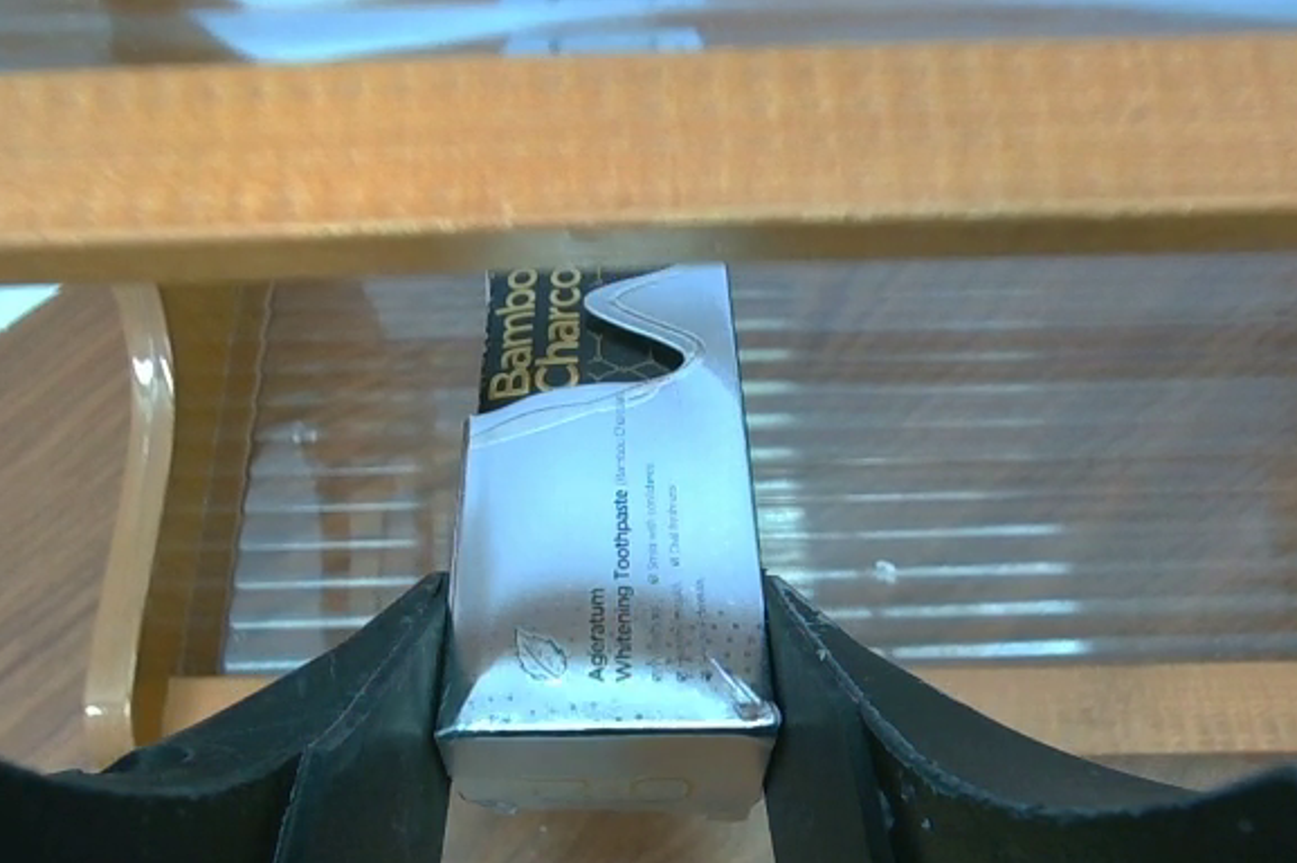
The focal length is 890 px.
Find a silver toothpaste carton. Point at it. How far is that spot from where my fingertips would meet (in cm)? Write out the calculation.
Where the fingertips would meet: at (607, 596), depth ≈ 14.9 cm
Silver toothpaste carton: at (605, 679), depth ≈ 12.2 cm
Forward = object depth − fingertip depth = 12.2 − 14.9 = -2.7 cm
Right of the fingertips ≈ 0.0 cm
Down from the fingertips ≈ 0.8 cm
Straight-line distance = √(forward² + right² + down²) = √((-2.7)² + 0.0² + 0.8²) = 2.8 cm
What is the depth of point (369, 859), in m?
0.094
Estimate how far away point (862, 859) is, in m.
0.085
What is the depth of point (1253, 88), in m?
0.086
